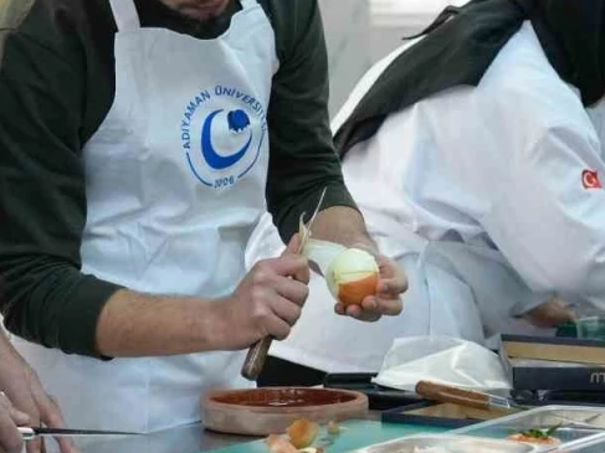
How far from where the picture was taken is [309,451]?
203 cm

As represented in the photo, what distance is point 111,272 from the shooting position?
100 inches

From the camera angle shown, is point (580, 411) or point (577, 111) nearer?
point (580, 411)

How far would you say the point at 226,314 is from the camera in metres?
2.30

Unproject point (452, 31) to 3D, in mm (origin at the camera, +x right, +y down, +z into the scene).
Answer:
(236, -307, 2984)

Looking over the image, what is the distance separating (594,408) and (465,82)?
0.84 m

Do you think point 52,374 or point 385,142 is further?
point 385,142

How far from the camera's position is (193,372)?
258 cm

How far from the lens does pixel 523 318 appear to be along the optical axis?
10.2 feet

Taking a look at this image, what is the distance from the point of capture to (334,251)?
239cm

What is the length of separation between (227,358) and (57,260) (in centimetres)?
32

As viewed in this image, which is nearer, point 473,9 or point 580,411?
point 580,411

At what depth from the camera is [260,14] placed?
2593 mm

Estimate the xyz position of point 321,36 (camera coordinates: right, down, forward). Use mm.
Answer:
(27, -278, 2785)

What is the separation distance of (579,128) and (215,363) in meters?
0.67

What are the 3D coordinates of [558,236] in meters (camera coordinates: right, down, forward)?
(0.38, 0.01, 2.82)

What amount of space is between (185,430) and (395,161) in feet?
2.66

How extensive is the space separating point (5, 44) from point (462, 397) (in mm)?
731

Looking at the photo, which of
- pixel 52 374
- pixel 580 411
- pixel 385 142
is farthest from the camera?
pixel 385 142

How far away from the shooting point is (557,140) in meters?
2.81

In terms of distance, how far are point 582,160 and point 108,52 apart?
778 millimetres

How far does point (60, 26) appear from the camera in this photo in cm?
245

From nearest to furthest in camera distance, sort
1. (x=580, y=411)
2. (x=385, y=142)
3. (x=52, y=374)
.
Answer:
1. (x=580, y=411)
2. (x=52, y=374)
3. (x=385, y=142)
